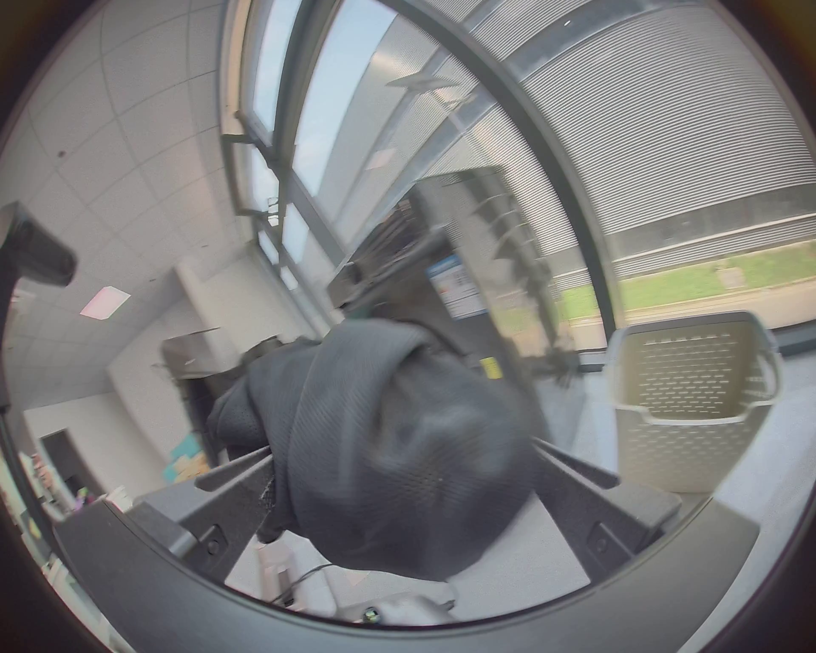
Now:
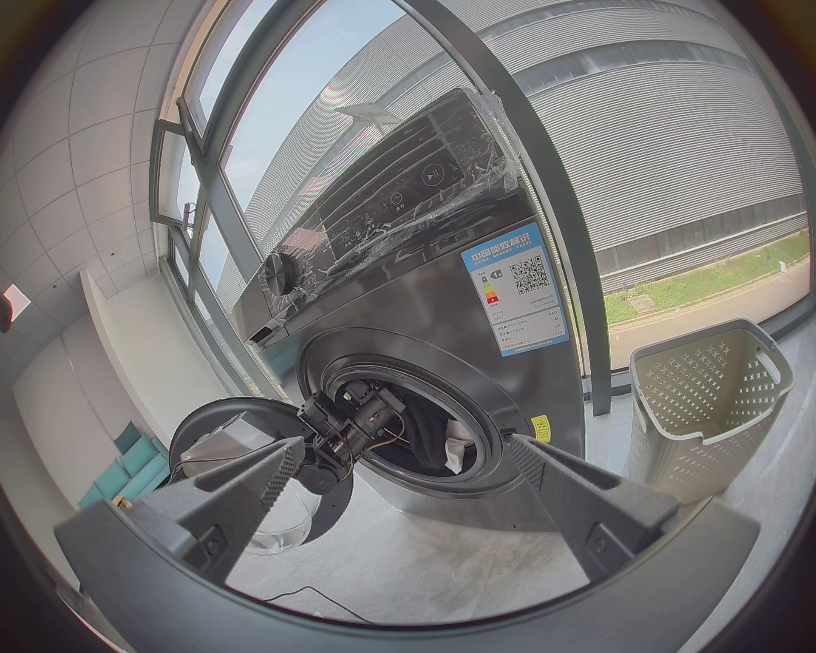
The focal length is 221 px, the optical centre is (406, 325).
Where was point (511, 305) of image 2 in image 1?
[453, 293]
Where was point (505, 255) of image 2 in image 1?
[444, 269]
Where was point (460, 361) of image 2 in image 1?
[441, 321]
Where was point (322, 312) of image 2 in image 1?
[374, 294]
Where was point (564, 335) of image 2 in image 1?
[485, 309]
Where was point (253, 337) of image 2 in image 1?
[339, 306]
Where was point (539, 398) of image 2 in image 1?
[484, 346]
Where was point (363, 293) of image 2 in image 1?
[392, 285]
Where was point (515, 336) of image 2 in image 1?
[457, 310]
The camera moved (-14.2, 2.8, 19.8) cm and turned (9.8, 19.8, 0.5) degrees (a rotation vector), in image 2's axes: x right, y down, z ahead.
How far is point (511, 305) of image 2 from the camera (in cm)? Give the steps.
Match in image 1: (453, 293)
Lens distortion: small
With the camera's turn undone = (453, 293) rotated by (-9.8, -19.8, -0.5) degrees = (375, 331)
Disparity in x = 375 − 511 = -136 px
Pixels from centre = 375 − 406 = -31 px
Depth = (focal length × move right − pixels from centre × move ahead) ÷ disparity = (221 × (-14.2) − (-31) × 19.8) ÷ (-136) = (-3138.2 − (-613.8)) ÷ (-136) = -2524.4 ÷ (-136) = 18.6 cm
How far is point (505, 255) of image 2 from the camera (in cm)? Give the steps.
Match in image 1: (444, 269)
Lens distortion: small
With the camera's turn undone = (444, 269) rotated by (-9.8, -19.8, -0.5) degrees = (366, 308)
Disparity in x = 366 − 505 = -139 px
Pixels from centre = 366 − 406 = -40 px
Depth = (focal length × move right − pixels from centre × move ahead) ÷ disparity = (221 × (-14.2) − (-40) × 19.8) ÷ (-139) = (-3138.2 − (-792)) ÷ (-139) = -2346.2 ÷ (-139) = 16.9 cm
